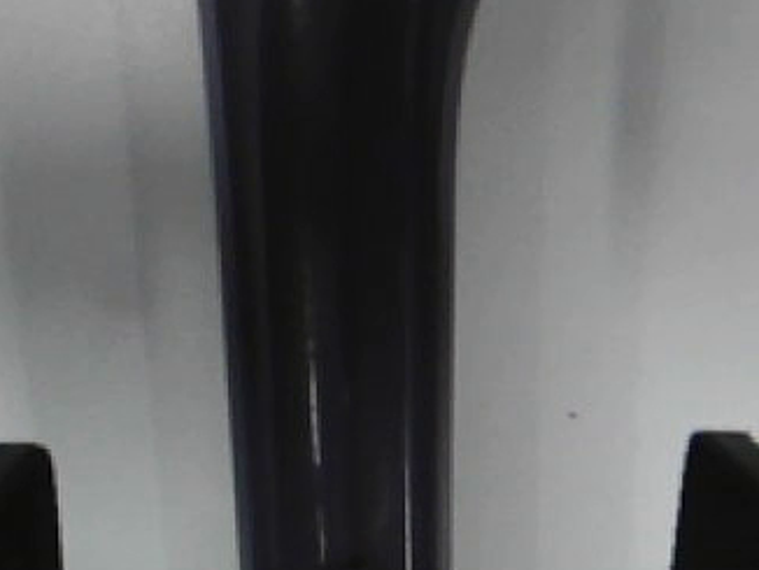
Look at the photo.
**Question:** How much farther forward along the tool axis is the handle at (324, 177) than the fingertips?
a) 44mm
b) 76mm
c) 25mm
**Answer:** a)

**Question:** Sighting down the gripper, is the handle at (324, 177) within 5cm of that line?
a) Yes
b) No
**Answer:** a)

